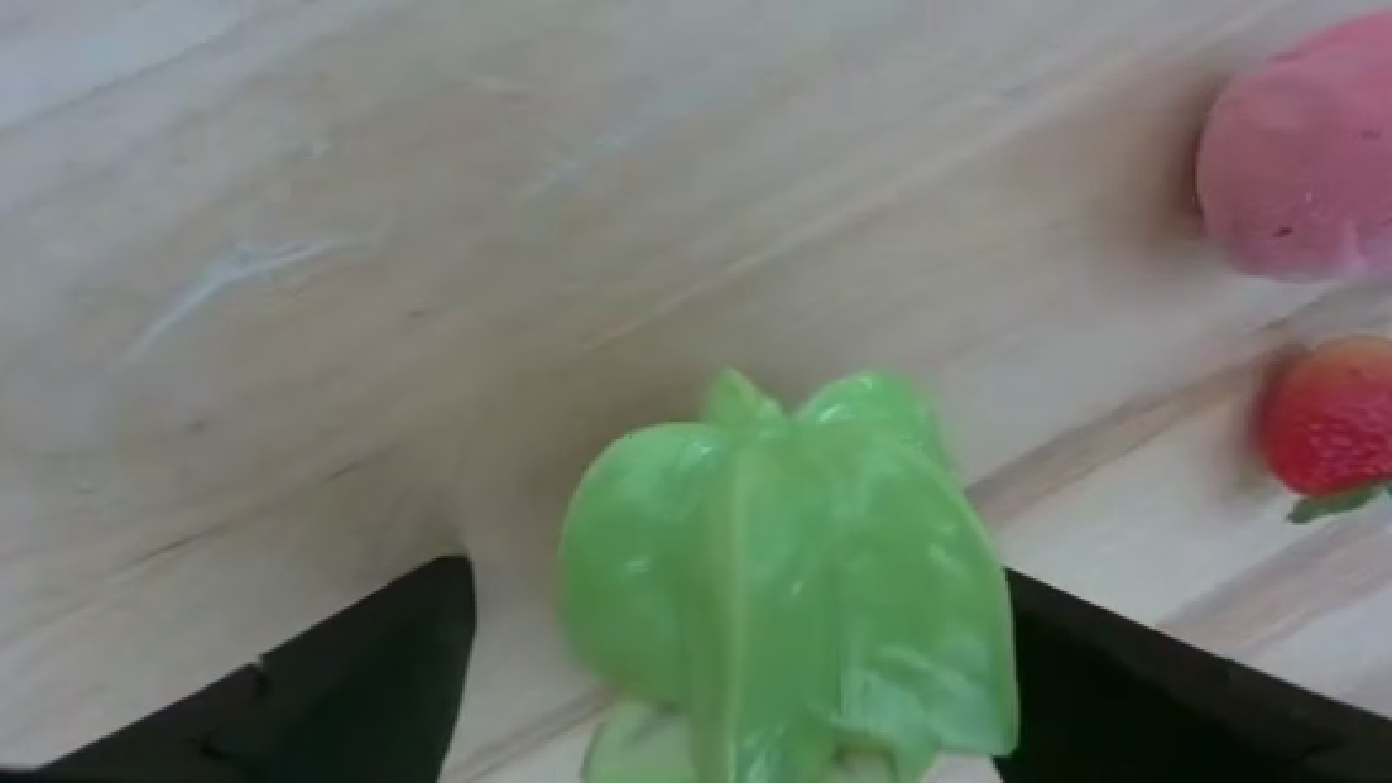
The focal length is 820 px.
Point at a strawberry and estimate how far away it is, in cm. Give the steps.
Pixel: (1350, 400)
Endpoints: (1323, 343), (1380, 489)
Size in pixels = √((1380 - 1323)² + (489 - 343)²) = 157 px
Real size ≈ 2.4 cm
Distance = focal length × real size / size in pixels = 820 × 2.4 / 157 = 12.5 cm
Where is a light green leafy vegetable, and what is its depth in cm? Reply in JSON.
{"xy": [789, 609], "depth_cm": 7.8}
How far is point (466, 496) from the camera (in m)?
0.103
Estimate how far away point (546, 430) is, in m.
0.103
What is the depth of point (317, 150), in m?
0.085
